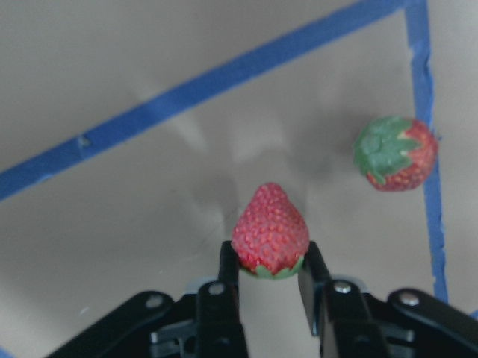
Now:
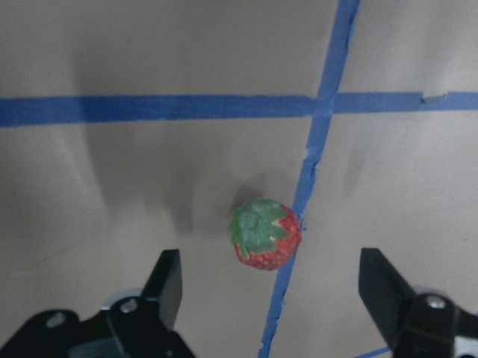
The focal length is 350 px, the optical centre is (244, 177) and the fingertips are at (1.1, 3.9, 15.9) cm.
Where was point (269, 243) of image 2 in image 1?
[402, 158]
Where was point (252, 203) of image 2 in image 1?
[370, 126]
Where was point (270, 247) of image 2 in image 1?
[404, 162]
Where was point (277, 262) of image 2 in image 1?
[418, 176]
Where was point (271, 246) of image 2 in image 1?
[405, 161]
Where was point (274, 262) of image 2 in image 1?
[415, 178]
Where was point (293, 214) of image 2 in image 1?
[420, 123]
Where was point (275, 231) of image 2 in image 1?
[404, 144]
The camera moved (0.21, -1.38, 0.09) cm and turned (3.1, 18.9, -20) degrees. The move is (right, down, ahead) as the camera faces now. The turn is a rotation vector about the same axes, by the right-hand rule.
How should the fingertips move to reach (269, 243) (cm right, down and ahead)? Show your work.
In image 1: (402, 158)
Lens distortion: small
With the camera's turn undone = (402, 158) rotated by (-3.1, -18.9, 20) degrees = (273, 209)
Shift in y = 209 - 243 = -34 px
Pixels from centre = 209 - 177 = 32 px
Depth = (focal length * move down - pixels from centre * move ahead) / shift = (350 * (-1.38) - 32 * 0.09) / (-34) = (-483 - 2.88) / (-34) = -485.88 / (-34) = 14.3 cm
Right of the camera = (x - centre x) * depth / focal length = (269 - 244) * 14.3 / 350 = 1.0 cm
Down from the camera = (y - centre y) * depth / focal length = (243 - 177) * 14.3 / 350 = 2.7 cm
Offset = (right, down, depth) - fingertips = (1.0, 2.7, 14.3) - (1.1, 3.9, 15.9) = (-0.1, -1.2, -1.6) cm
Would the fingertips close on that exact spot? maybe
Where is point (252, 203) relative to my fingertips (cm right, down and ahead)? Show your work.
In image 1: (370, 126)
Lens distortion: small
With the camera's turn undone = (370, 126) rotated by (-3.1, -18.9, 20) degrees = (257, 171)
Shift in y = 171 - 203 = -32 px
Pixels from centre = 171 - 177 = -6 px
Depth = (focal length * move down - pixels from centre * move ahead) / shift = (350 * (-1.38) - (-6) * 0.09) / (-32) = (-483 - (-0.54)) / (-32) = -482.46 / (-32) = 15.1 cm
Right of the camera = (x - centre x) * depth / focal length = (252 - 244) * 15.1 / 350 = 0.3 cm
Down from the camera = (y - centre y) * depth / focal length = (203 - 177) * 15.1 / 350 = 1.1 cm
Offset = (right, down, depth) - fingertips = (0.3, 1.1, 15.1) - (1.1, 3.9, 15.9) = (-0.8, -2.8, -0.8) cm
Would the fingertips close on that exact spot? no
